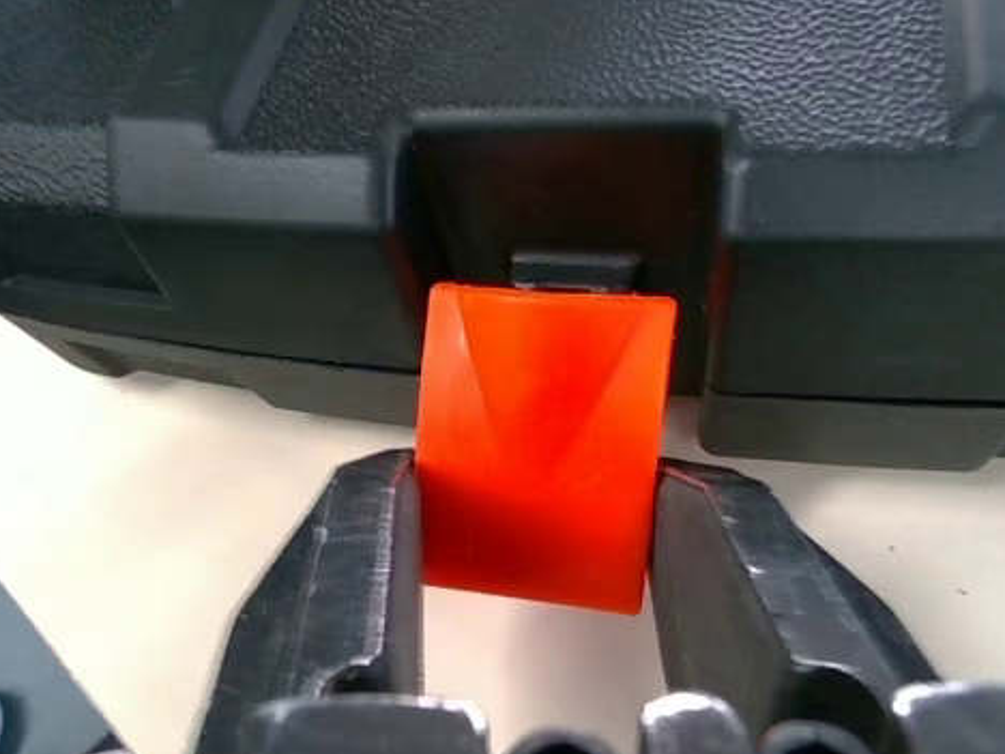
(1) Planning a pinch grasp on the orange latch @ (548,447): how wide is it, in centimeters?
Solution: 3.0cm.
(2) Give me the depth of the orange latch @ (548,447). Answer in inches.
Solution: 4.0in.
